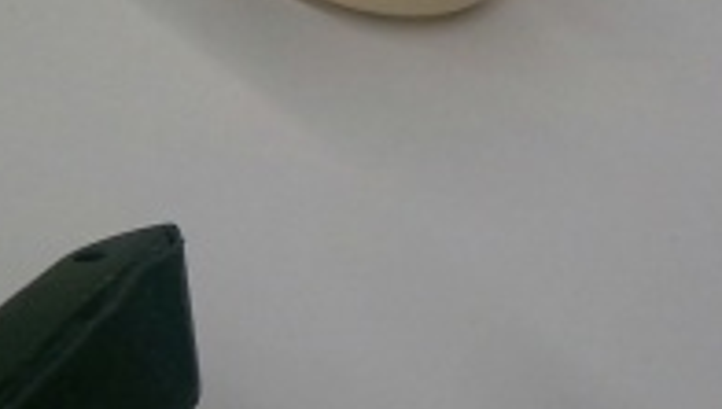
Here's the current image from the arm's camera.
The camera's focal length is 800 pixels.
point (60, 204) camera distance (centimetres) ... 20
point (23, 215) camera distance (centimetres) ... 20
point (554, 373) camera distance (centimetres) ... 19
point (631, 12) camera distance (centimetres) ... 31
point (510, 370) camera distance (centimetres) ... 19
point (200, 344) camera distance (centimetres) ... 18
